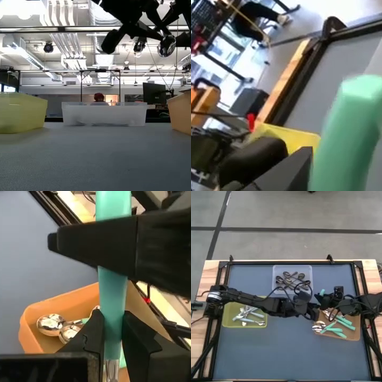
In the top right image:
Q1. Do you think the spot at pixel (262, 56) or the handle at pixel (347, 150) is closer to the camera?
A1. The handle at pixel (347, 150)

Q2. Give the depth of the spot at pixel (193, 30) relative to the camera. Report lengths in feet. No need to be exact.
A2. 13 feet

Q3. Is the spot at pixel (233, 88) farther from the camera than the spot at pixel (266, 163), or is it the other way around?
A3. The spot at pixel (233, 88)

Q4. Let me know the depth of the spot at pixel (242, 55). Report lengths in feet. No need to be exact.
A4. 14 feet

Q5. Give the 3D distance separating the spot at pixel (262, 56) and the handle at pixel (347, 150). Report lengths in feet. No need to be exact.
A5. 14 feet

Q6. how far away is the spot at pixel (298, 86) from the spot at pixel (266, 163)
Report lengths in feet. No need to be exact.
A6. 2 feet

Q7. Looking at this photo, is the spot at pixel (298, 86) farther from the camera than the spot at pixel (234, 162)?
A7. Yes

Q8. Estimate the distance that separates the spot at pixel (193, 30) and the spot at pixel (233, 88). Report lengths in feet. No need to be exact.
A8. 3 feet

